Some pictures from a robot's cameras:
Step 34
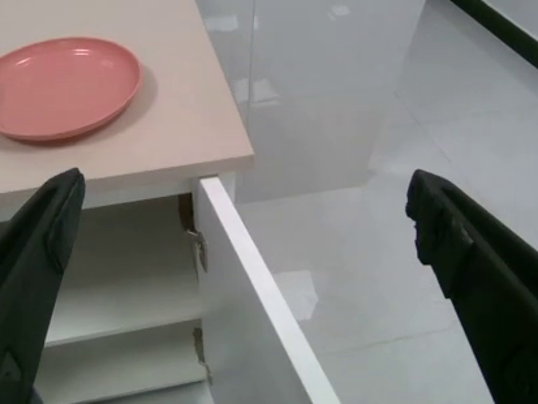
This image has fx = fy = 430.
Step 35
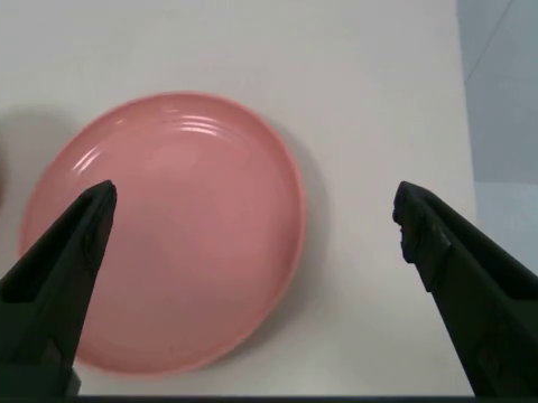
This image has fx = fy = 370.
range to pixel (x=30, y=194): 24.2 centimetres.
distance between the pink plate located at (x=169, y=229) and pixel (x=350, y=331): 11.6 centimetres.
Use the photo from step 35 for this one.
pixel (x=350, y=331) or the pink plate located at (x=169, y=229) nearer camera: Pixel (x=350, y=331).
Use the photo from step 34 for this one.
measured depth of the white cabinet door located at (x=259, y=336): 34.5 centimetres.
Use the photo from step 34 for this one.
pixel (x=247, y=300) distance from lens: 34.5 centimetres.
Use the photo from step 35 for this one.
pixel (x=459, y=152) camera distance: 21.6 centimetres.
